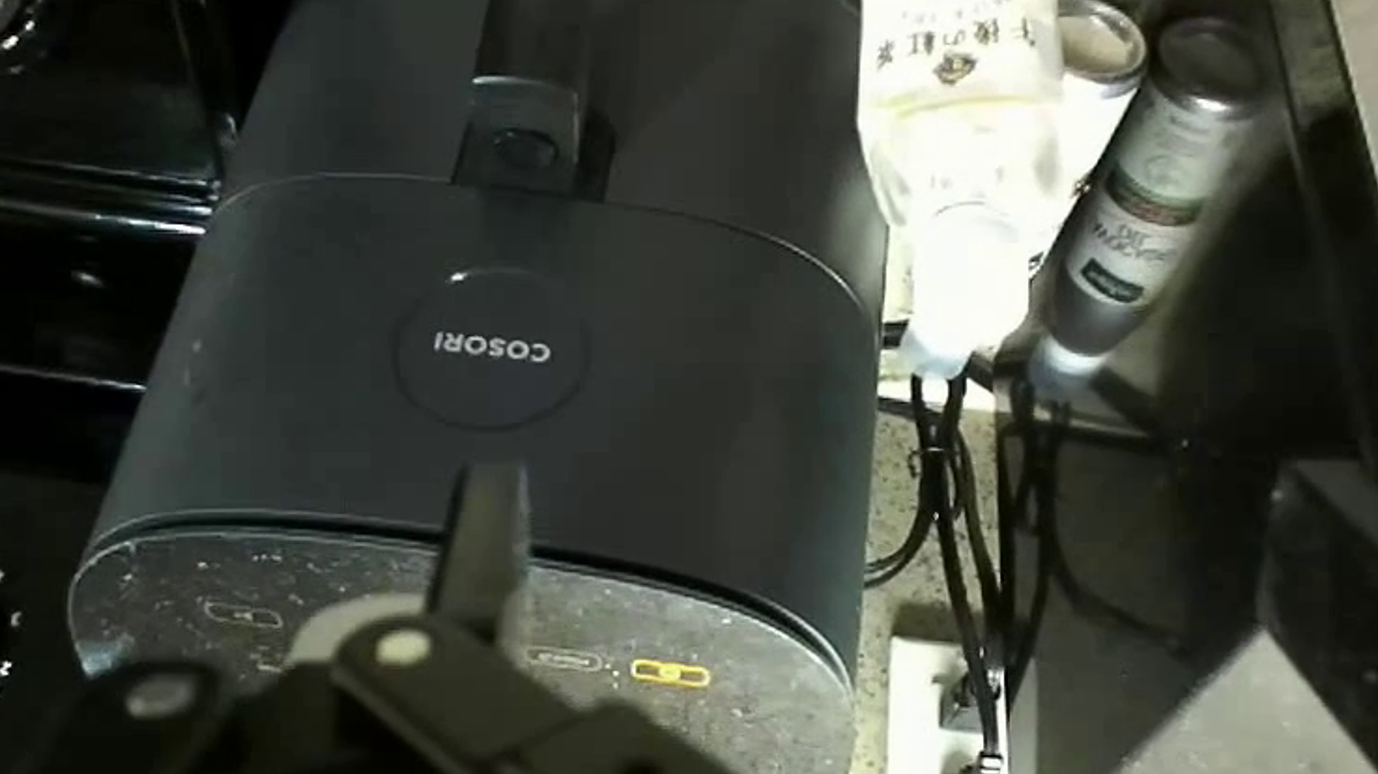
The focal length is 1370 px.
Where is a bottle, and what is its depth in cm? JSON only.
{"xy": [960, 90], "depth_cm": 39.1}
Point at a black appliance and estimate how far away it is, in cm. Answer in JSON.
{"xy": [535, 272], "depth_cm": 42.9}
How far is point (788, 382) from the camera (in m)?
0.427
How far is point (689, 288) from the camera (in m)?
0.432
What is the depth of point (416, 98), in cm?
47.0
